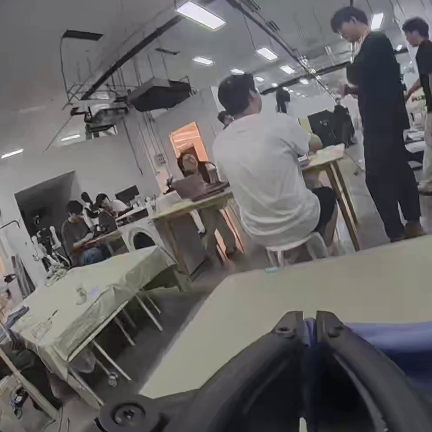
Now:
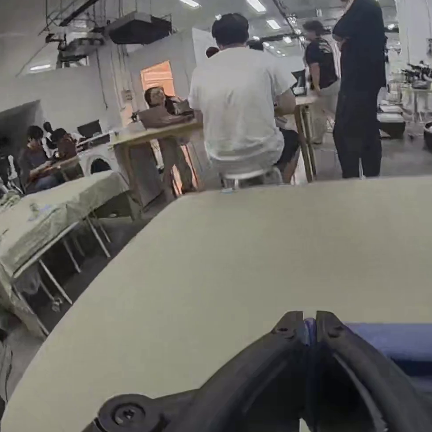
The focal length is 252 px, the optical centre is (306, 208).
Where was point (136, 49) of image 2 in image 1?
[160, 113]
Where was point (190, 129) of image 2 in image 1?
[225, 198]
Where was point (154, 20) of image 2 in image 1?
[172, 84]
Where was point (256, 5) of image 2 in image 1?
[267, 54]
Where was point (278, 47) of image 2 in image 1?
[297, 89]
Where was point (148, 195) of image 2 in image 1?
[194, 262]
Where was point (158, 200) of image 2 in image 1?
[204, 266]
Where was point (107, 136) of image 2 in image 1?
[145, 210]
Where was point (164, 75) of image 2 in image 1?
[193, 135]
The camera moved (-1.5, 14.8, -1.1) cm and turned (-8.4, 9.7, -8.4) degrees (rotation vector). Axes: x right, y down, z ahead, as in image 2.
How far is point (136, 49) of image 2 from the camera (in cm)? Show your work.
Match in image 1: (160, 113)
Lens distortion: too large to triangulate
Depth ~ 521.0 cm
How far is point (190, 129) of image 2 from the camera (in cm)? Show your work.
Match in image 1: (225, 198)
Lens distortion: too large to triangulate
Depth ~ 165.4 cm
